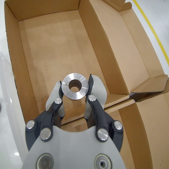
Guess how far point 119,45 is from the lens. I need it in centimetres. 19.1 centimetres
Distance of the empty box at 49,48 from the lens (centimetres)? 20.5 centimetres
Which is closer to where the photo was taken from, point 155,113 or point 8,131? Point 8,131
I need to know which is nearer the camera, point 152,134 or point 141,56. Point 152,134
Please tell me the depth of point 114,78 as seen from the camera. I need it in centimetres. 19.0 centimetres
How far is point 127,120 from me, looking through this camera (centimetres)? 20.8 centimetres
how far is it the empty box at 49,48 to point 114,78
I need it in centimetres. 19.5 centimetres
